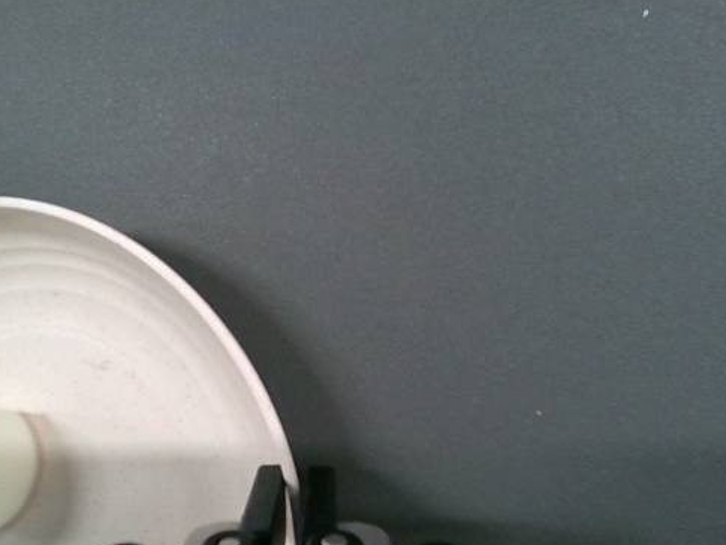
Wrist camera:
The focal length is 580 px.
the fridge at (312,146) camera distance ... Not in this picture
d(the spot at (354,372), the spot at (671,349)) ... 0.086 m
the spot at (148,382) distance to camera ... 0.174 m
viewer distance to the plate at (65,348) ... 0.179 m
